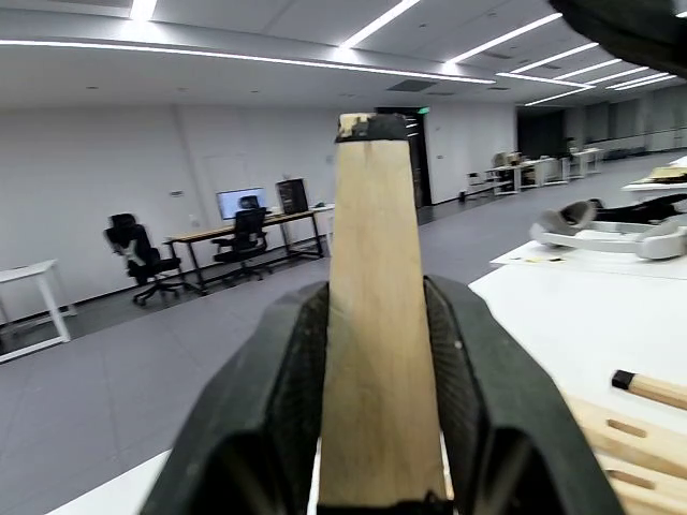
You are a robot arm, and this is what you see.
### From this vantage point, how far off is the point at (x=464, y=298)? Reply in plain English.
It's 7.6 cm away.

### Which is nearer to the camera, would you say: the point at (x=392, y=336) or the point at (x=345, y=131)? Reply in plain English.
the point at (x=392, y=336)

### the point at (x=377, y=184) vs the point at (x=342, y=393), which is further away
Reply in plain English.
The point at (x=377, y=184).

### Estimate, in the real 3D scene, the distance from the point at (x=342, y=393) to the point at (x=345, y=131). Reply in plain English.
Roughly 7.8 cm.

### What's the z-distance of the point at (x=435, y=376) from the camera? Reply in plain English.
Maybe 7.8 cm.

